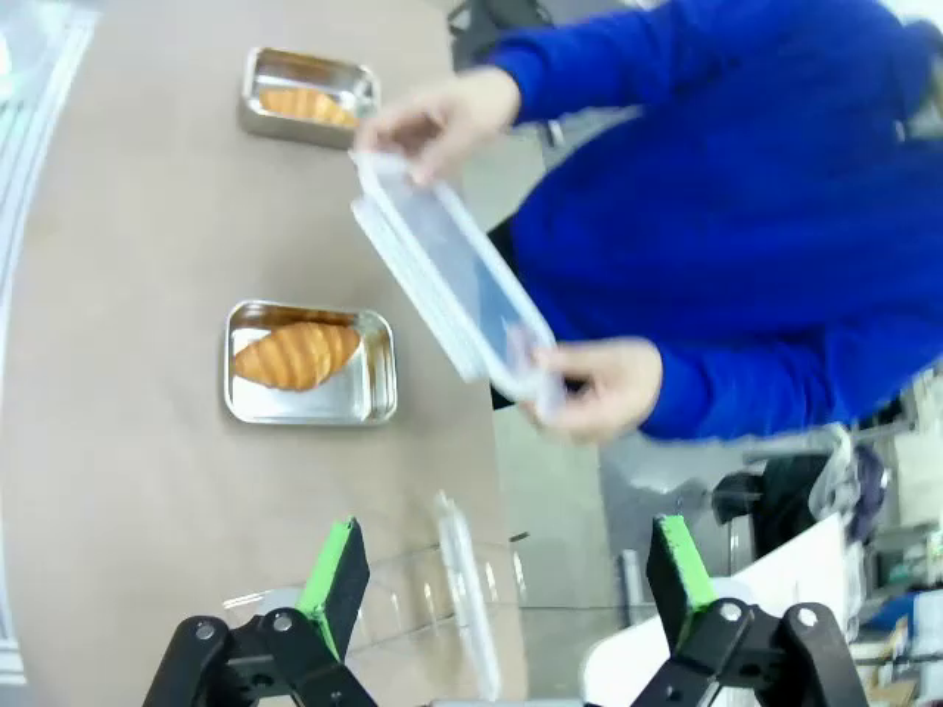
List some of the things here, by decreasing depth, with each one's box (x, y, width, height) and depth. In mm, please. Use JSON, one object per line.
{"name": "metal tray", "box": [239, 47, 141, 102], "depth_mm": 697}
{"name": "croissant", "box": [259, 88, 99, 40], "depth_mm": 624}
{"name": "metal tray", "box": [222, 300, 176, 126], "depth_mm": 616}
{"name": "clear plastic container", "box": [222, 493, 298, 211], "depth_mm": 577}
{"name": "croissant", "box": [233, 323, 128, 69], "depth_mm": 542}

